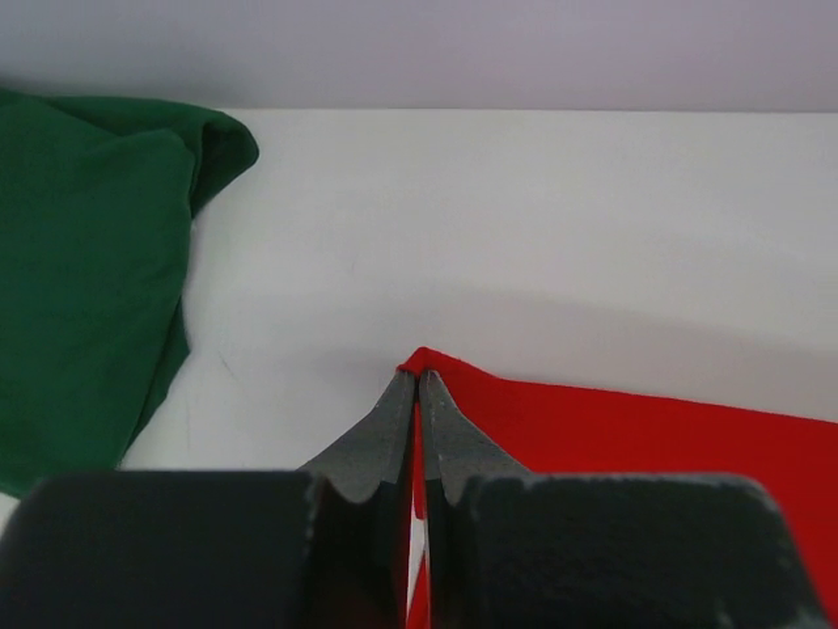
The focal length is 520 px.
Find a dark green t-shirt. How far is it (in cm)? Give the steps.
Pixel: (85, 275)
Edges: (129, 98), (129, 447)
Apparent span = 447 - 98 = 349 px
Actual span ~ 20.9 cm
Depth = focal length * actual span / apparent span = 520 * 20.9 / 349 = 31.1 cm
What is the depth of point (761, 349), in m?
0.28
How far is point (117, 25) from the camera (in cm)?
27.6
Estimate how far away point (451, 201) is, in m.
0.32
